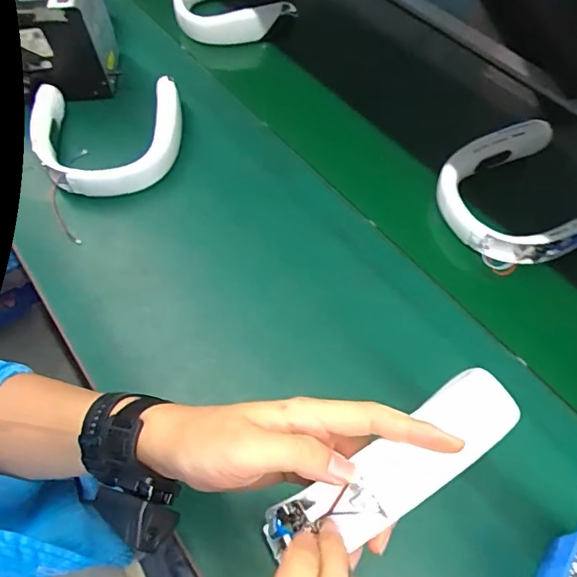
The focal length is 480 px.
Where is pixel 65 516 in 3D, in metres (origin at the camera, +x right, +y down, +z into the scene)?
(-0.194, 0.199, 0.417)

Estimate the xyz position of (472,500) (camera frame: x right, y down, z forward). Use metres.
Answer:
(0.192, 0.221, 0.499)

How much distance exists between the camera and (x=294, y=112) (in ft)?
2.645

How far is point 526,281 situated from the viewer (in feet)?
2.031

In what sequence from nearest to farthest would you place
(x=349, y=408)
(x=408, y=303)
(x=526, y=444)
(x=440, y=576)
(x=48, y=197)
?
(x=349, y=408) → (x=440, y=576) → (x=526, y=444) → (x=408, y=303) → (x=48, y=197)

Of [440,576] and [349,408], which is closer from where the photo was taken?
[349,408]

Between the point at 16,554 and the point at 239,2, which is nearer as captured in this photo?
the point at 16,554

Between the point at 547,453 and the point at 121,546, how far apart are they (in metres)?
0.439

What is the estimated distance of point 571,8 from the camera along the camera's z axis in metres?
0.861

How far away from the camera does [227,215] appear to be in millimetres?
683

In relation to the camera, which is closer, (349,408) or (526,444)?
(349,408)

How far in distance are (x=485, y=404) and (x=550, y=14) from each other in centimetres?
88.5

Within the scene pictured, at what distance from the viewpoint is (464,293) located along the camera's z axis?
2.146 feet

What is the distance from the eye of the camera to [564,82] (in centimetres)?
80.2

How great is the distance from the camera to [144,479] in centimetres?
33.5

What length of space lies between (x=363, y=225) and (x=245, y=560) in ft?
1.363

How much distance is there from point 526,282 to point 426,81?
0.519 meters

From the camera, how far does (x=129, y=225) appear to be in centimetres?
67.9

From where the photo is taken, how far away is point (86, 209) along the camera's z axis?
678 mm

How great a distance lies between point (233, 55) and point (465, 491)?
78.4cm

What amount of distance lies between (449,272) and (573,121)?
361 millimetres

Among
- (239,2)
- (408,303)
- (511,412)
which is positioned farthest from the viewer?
(239,2)

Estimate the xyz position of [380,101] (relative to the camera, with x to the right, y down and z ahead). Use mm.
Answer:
(196, -401, 1022)
